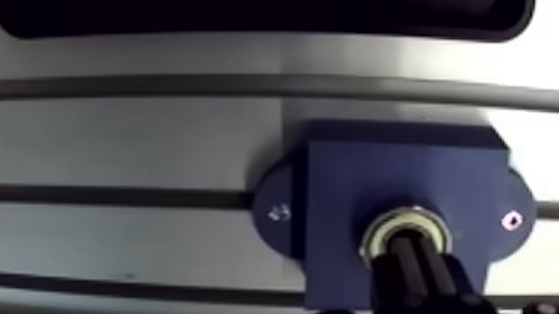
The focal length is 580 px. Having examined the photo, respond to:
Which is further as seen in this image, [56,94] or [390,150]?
[56,94]

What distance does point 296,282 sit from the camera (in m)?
0.258

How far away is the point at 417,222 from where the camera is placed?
0.675 ft

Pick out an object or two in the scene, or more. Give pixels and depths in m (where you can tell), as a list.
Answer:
- metal bearing (403, 222)
- blue housing (338, 217): 0.216 m
- slotted table (50, 141): 0.239 m

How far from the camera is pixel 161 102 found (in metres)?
0.229

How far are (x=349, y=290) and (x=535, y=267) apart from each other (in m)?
0.092

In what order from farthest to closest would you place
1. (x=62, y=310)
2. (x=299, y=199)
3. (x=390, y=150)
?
(x=62, y=310) > (x=299, y=199) > (x=390, y=150)

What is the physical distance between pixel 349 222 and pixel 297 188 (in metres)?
0.025

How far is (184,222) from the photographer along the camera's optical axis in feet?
0.820

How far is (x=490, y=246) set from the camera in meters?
0.215

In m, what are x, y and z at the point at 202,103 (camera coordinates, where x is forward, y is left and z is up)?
(0.228, 0.030, 0.021)

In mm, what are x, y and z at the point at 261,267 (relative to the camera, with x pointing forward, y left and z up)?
(256, 8, -49)

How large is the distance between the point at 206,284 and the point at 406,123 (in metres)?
0.116

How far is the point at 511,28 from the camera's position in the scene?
18.9 cm

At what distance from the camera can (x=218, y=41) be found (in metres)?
0.219

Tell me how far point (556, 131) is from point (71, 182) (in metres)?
0.208

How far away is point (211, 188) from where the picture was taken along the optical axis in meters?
0.242

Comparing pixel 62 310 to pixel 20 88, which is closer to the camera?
pixel 20 88
